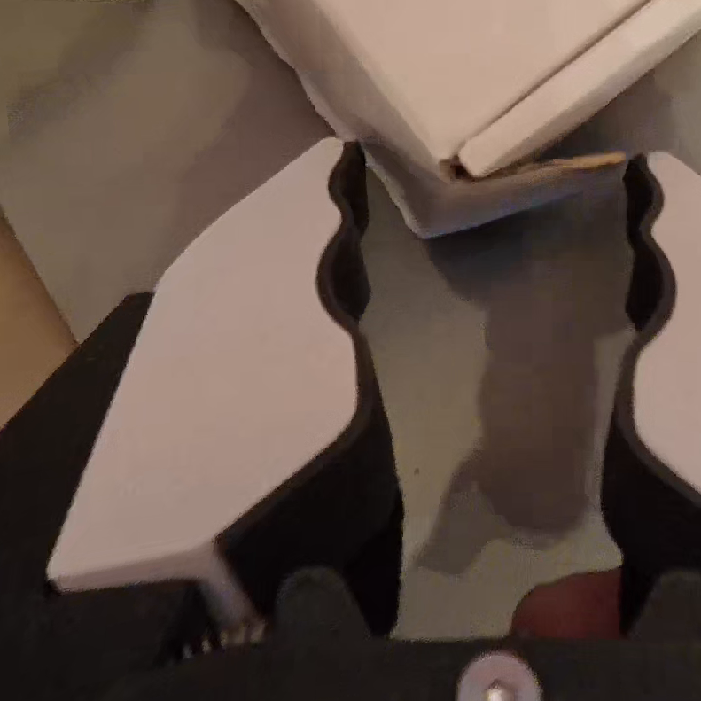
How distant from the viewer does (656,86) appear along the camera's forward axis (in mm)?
132

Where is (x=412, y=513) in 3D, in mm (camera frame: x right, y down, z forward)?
(17, 37, 180)

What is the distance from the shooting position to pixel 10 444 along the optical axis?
0.082 metres

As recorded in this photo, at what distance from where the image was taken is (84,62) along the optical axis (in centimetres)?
18.0

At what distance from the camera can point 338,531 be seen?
0.077 m

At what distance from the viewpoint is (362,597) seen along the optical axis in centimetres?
18.9

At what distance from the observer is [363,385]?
0.081m

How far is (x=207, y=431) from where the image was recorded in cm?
8.0

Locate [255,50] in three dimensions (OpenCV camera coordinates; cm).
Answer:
(-2.1, -7.0, 16.3)

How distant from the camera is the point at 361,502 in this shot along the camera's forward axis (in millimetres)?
78

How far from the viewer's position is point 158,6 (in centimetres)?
16.9
